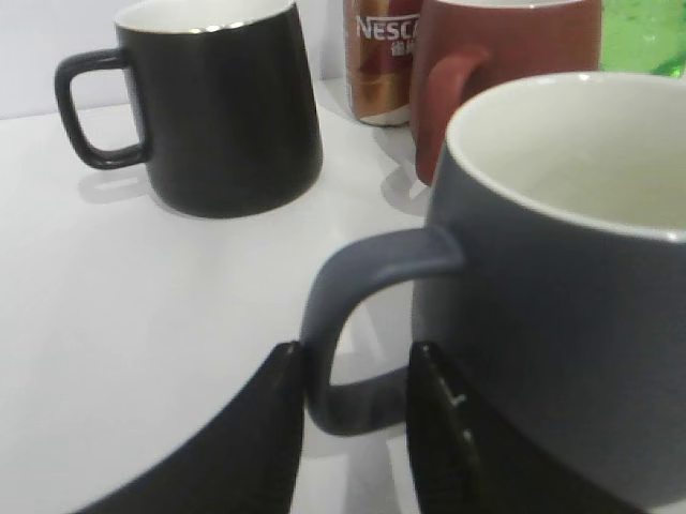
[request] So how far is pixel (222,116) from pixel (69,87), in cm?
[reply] 6.9cm
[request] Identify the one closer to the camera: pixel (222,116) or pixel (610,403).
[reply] pixel (610,403)
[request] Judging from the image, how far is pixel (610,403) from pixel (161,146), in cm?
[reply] 20.4cm
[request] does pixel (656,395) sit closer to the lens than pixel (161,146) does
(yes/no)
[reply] yes
